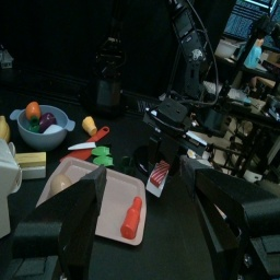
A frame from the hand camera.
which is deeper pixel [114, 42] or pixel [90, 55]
Pixel [90, 55]

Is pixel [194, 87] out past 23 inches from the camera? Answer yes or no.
No

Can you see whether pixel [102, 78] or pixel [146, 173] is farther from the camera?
Pixel [102, 78]

